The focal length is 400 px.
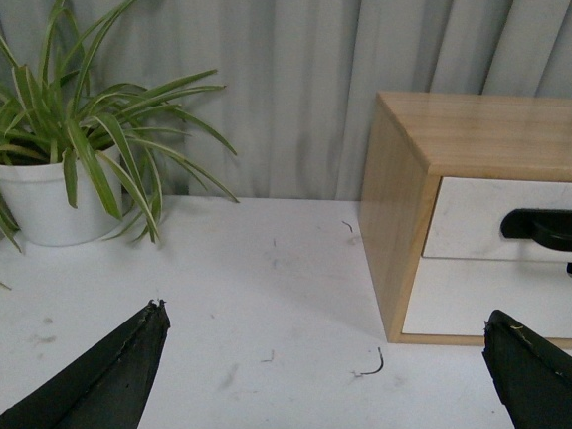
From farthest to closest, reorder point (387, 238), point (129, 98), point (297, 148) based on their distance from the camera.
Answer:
point (297, 148)
point (129, 98)
point (387, 238)

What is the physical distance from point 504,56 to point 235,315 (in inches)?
19.90

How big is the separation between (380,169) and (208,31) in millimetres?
315

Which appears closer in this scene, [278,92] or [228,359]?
[228,359]

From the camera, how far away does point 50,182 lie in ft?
1.596

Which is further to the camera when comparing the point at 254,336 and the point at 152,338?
the point at 254,336

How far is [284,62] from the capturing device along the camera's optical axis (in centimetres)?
57.9

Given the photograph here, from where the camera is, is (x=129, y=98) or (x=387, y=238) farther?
(x=129, y=98)

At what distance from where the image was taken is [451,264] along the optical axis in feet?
1.199

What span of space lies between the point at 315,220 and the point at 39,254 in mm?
404

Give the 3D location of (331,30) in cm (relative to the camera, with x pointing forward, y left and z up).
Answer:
(55.7, -6.4, 25.7)

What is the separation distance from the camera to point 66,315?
0.443 metres

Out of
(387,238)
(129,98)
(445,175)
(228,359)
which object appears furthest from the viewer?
(129,98)

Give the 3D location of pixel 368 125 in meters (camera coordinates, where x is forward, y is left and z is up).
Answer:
(0.611, -0.126, 0.135)

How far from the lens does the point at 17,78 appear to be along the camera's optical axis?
46.1cm

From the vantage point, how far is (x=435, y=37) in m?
0.562

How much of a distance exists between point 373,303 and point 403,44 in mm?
353

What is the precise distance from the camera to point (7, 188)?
0.493 metres

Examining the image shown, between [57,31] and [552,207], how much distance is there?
64.8 cm

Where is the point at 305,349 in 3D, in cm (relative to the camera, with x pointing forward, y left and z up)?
(41.4, -2.1, -14.2)

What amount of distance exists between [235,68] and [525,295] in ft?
1.570

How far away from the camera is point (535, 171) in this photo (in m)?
0.323

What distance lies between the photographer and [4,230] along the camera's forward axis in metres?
0.516
